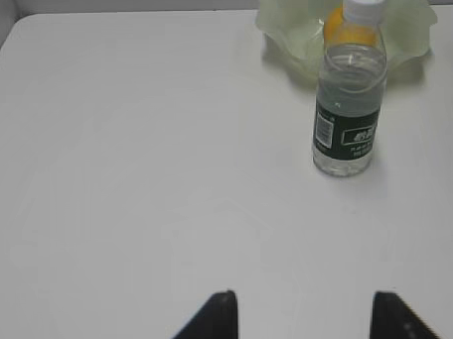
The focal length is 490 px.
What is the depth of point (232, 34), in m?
0.637
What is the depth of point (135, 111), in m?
0.529
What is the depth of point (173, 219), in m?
0.434
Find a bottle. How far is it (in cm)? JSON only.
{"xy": [353, 74], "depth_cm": 39.1}
